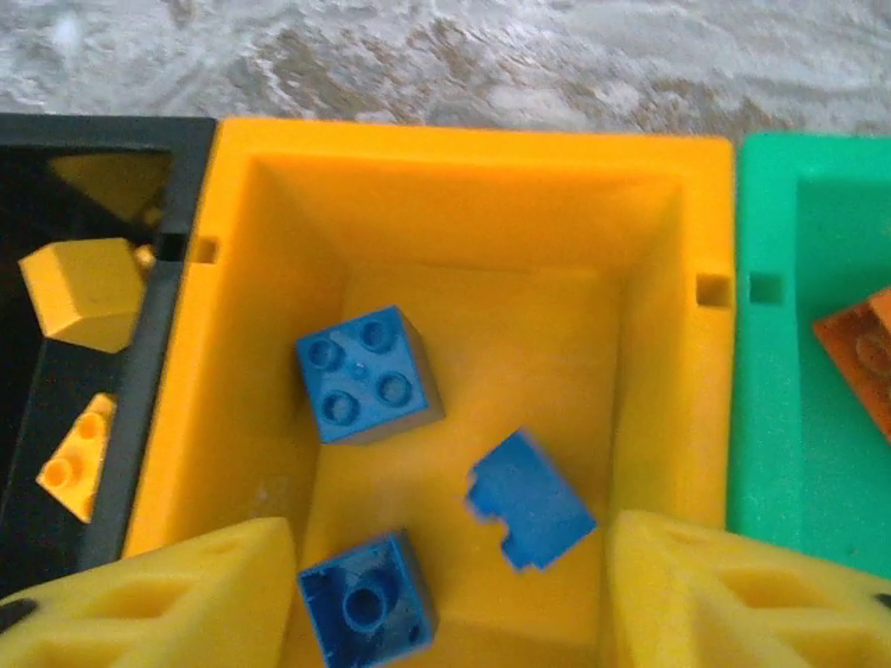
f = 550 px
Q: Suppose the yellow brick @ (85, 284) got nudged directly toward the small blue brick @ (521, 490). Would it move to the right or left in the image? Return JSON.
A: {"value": "right"}
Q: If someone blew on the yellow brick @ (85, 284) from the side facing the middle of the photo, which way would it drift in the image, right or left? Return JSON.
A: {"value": "left"}
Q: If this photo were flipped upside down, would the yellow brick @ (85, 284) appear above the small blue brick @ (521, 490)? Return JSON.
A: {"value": "no"}
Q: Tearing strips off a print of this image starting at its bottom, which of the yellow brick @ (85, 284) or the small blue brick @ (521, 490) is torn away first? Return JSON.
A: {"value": "the small blue brick"}
